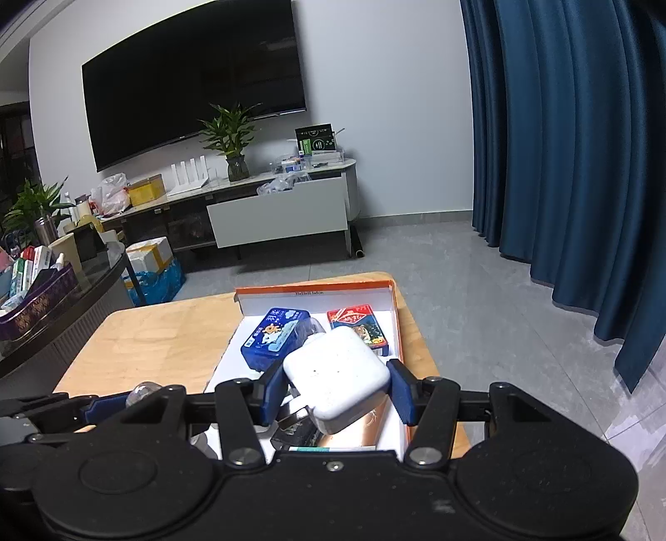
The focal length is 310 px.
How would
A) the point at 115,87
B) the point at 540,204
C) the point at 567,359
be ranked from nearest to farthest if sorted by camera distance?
1. the point at 567,359
2. the point at 540,204
3. the point at 115,87

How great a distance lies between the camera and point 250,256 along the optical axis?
1.652 meters

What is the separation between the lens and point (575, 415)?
578 mm

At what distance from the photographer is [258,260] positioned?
1601mm

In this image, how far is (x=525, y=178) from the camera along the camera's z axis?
109.1cm

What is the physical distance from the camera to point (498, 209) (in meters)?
1.342

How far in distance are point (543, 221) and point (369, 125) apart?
3.312 ft

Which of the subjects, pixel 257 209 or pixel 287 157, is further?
pixel 287 157

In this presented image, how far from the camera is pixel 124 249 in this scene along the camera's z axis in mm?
730

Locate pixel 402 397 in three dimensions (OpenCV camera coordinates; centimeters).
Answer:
(2.4, 3.8, 10.8)

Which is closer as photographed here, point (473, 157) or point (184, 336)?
point (184, 336)

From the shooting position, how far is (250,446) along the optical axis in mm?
61

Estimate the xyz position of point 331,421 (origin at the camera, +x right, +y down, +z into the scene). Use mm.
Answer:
(-3, 50, 113)

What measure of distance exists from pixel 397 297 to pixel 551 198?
0.942 m

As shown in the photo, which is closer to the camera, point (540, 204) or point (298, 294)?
point (298, 294)

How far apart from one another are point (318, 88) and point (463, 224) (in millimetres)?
1143

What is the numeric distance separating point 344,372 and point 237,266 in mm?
1560

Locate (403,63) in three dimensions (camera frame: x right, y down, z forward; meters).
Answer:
(0.343, -1.206, 1.269)

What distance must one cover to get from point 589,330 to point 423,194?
1.191 meters

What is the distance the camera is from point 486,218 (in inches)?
57.28

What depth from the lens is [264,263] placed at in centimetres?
156.7

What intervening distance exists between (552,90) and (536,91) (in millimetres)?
165

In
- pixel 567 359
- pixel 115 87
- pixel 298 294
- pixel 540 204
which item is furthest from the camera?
pixel 115 87
